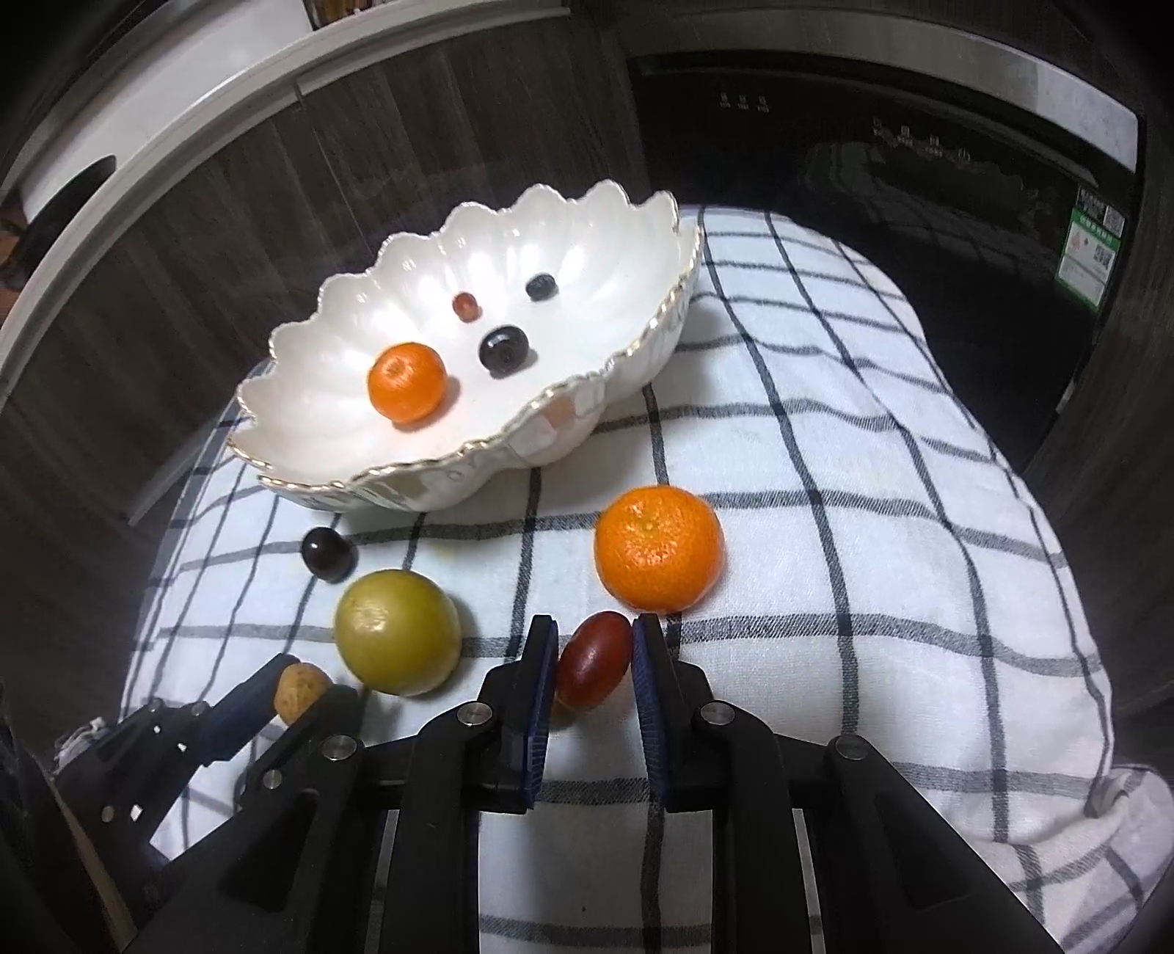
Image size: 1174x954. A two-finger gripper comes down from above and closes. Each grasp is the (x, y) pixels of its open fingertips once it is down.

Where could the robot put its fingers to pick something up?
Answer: [[477, 365], [543, 351]]

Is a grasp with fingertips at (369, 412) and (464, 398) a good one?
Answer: Yes

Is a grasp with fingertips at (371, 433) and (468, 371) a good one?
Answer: Yes

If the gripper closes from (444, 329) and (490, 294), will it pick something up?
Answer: Yes

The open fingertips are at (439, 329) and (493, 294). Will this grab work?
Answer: Yes

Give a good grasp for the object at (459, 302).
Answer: [[446, 324], [489, 298]]

